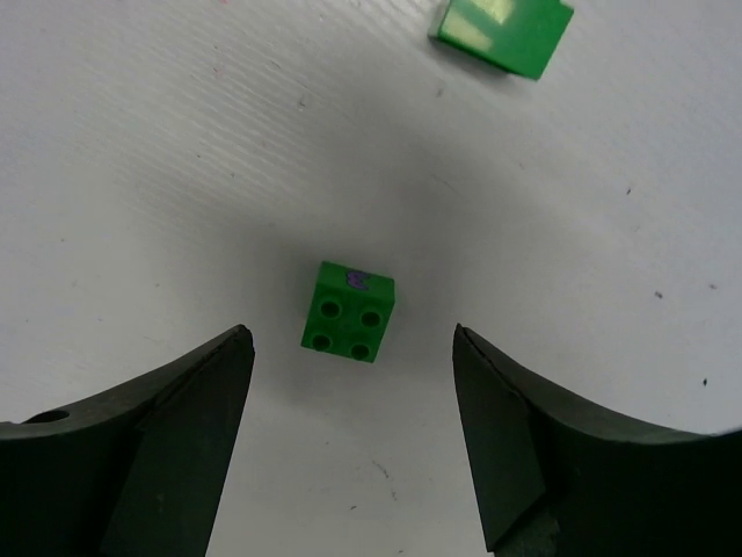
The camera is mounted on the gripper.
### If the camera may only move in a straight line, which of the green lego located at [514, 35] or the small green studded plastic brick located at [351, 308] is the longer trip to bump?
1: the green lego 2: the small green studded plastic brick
2

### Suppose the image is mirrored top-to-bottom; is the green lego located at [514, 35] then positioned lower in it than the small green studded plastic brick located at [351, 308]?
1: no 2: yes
2

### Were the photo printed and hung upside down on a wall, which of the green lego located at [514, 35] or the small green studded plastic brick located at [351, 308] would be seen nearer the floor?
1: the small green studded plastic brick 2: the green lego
2

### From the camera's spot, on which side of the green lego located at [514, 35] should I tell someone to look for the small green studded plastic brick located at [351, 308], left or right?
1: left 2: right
1

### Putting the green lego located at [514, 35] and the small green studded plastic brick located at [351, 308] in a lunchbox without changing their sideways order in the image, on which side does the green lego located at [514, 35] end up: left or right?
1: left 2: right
2

